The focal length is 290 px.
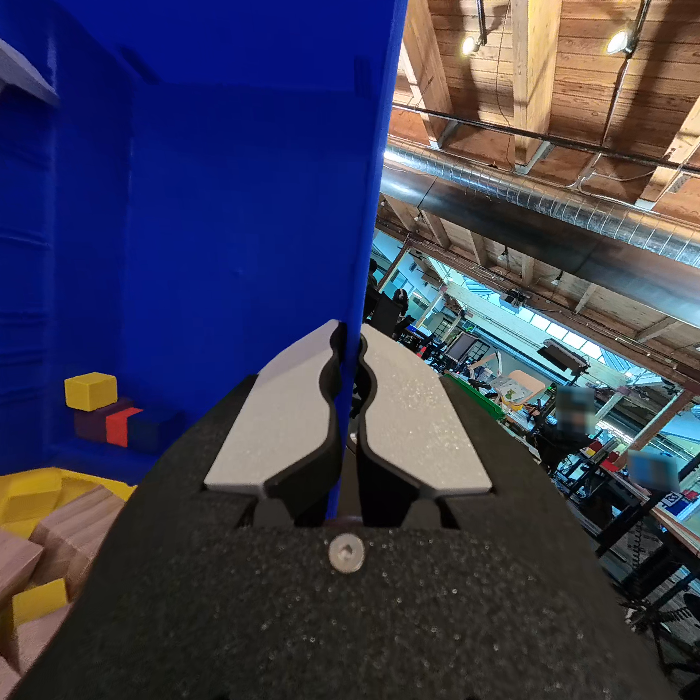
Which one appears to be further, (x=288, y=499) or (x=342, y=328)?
(x=342, y=328)

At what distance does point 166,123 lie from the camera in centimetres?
20.4

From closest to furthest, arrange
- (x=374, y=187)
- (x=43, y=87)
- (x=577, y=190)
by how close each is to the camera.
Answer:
(x=374, y=187), (x=43, y=87), (x=577, y=190)

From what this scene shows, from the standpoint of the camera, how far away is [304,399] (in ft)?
0.281

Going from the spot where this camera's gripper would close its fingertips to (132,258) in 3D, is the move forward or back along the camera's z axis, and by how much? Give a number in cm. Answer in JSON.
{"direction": "forward", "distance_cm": 7.4}

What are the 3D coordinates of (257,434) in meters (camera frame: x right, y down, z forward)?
(-0.024, 0.021, 0.075)

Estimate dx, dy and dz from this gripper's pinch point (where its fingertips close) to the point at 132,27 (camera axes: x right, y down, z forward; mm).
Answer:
(-129, -182, 32)

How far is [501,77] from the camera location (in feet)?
9.783

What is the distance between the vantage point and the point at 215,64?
0.187m

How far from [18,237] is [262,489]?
22.2 cm

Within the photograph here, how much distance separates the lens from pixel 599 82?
2.487m

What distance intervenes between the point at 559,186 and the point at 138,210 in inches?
155.41

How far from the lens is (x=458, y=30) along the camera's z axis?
9.303ft

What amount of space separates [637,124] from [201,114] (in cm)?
402.1

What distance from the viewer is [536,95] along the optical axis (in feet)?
8.649

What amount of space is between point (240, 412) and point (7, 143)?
0.213m

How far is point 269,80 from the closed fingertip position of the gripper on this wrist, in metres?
0.179

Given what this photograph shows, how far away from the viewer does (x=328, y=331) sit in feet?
0.378

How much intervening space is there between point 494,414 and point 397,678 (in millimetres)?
1320

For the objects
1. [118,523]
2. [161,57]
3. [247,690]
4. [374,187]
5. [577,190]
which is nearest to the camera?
[247,690]

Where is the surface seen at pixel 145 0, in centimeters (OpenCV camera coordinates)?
(-11.3, -19.3, 16.2)

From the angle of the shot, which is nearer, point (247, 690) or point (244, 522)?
point (247, 690)

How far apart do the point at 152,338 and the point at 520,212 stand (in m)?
4.380

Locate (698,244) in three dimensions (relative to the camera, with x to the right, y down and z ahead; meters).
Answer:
(2.826, -0.859, 2.382)

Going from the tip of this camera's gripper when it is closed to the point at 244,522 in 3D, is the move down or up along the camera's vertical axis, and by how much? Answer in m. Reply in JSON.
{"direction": "down", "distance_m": 0.044}

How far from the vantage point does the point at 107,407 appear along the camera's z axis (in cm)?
20.8

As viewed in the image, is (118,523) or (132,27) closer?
(118,523)
